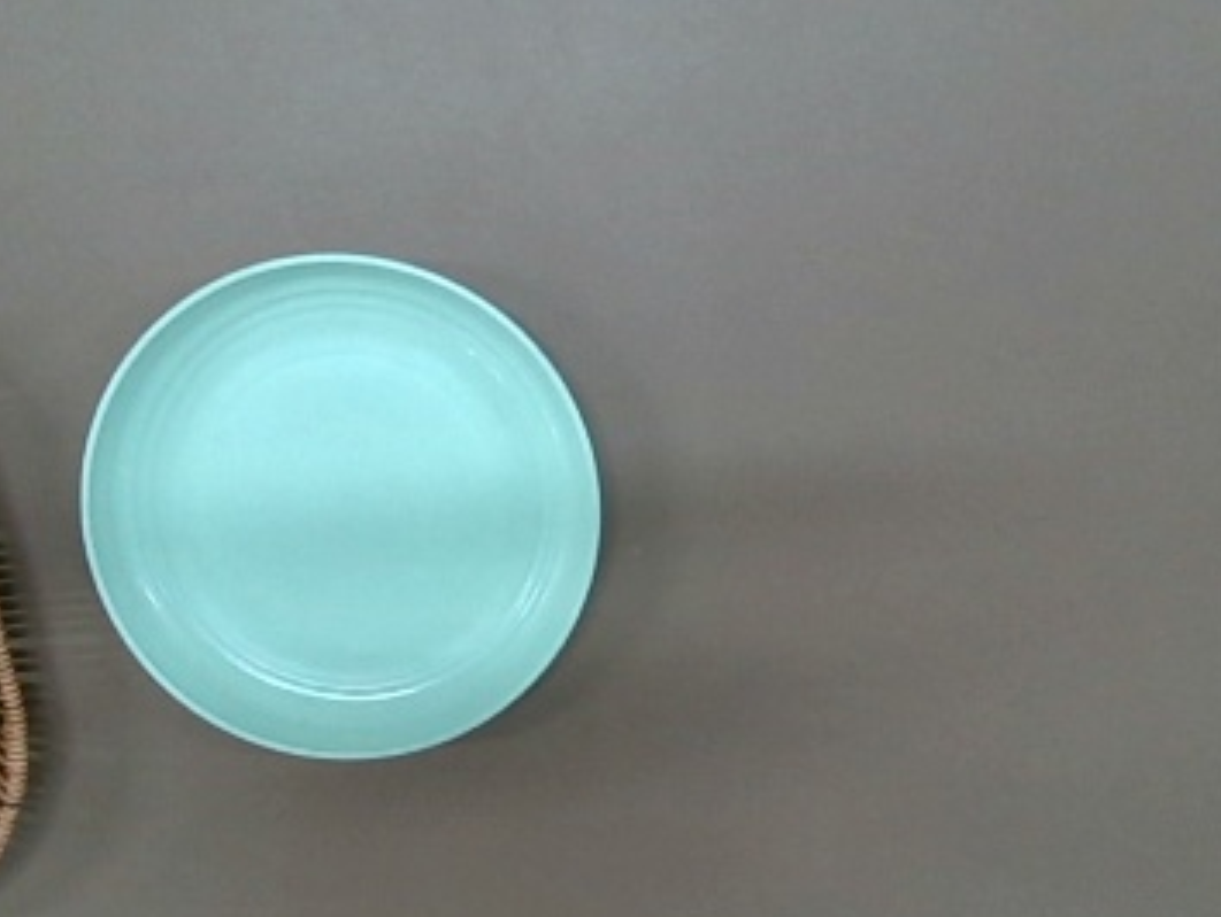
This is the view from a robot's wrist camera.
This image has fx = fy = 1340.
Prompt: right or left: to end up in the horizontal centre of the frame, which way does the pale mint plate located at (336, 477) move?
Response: Right.

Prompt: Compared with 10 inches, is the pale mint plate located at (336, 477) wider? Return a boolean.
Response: False

